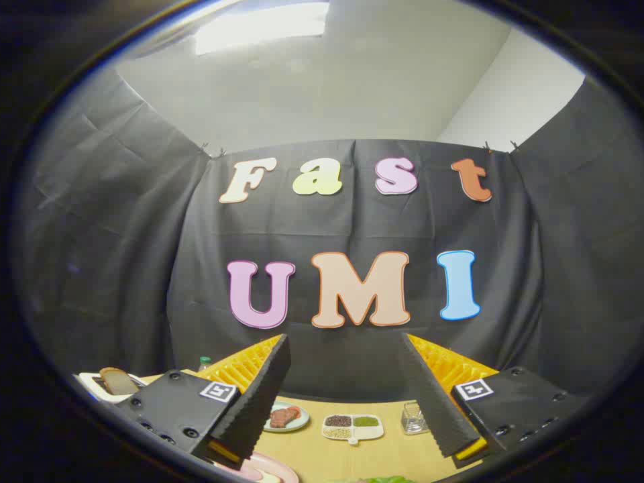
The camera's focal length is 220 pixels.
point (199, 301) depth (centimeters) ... 83.2
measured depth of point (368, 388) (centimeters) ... 59.9
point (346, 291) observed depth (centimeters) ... 74.6
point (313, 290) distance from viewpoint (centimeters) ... 77.3
